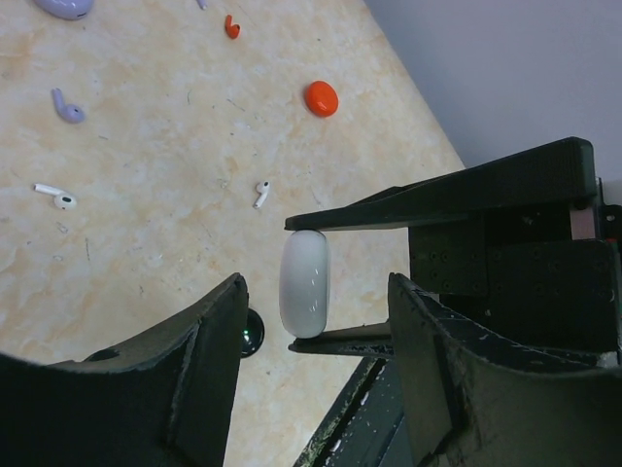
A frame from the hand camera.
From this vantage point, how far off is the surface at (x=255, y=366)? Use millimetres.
That's 380 mm.
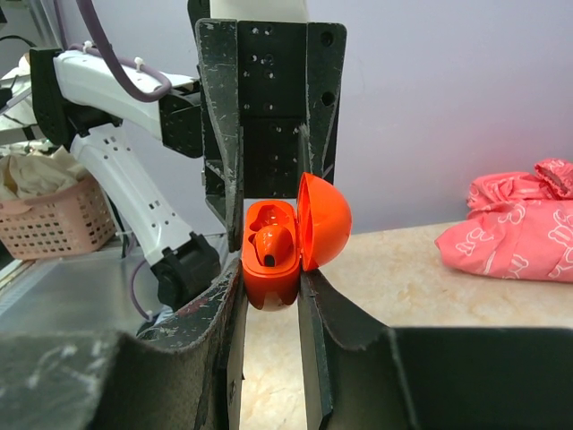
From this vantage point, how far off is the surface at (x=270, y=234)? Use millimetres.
That's 118 mm.
